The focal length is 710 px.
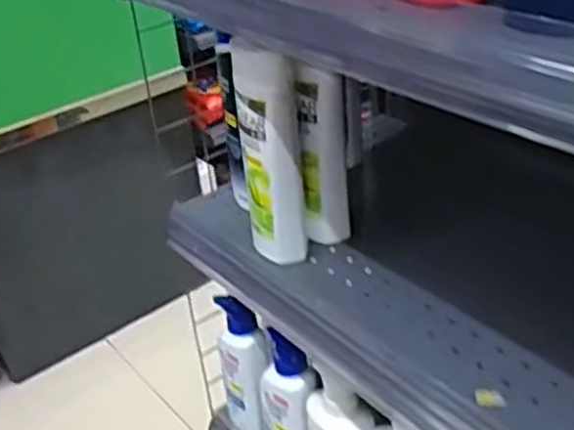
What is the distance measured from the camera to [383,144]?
3.191 feet

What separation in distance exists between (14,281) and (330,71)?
168.7 cm

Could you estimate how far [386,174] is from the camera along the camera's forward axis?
0.958 m

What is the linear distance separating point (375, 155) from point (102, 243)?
4.534ft

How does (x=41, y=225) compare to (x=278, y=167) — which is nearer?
(x=278, y=167)

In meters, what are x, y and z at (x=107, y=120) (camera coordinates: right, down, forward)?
(-0.525, -0.275, 2.074)

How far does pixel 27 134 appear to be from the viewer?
6.368 ft

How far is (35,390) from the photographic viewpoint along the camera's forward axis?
214.2 cm

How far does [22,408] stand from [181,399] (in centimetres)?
46.8

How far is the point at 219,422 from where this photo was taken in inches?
39.38

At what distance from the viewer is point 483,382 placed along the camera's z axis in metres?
0.557

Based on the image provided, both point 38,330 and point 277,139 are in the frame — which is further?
point 38,330

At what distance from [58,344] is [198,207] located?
154.8 centimetres

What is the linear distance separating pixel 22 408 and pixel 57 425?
0.378 ft

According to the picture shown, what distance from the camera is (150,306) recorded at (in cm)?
225.7

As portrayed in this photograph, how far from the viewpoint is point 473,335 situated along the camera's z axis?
597mm

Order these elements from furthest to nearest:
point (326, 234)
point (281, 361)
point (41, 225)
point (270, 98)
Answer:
point (41, 225) > point (281, 361) > point (326, 234) > point (270, 98)

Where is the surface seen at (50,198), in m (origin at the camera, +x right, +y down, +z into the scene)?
(-0.684, -0.047, 2.055)

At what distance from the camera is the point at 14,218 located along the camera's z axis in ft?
6.575

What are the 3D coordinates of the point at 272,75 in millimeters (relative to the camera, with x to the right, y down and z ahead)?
(-12, -118, 603)

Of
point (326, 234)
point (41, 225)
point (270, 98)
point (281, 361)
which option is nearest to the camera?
point (270, 98)

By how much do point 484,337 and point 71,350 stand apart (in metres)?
1.819
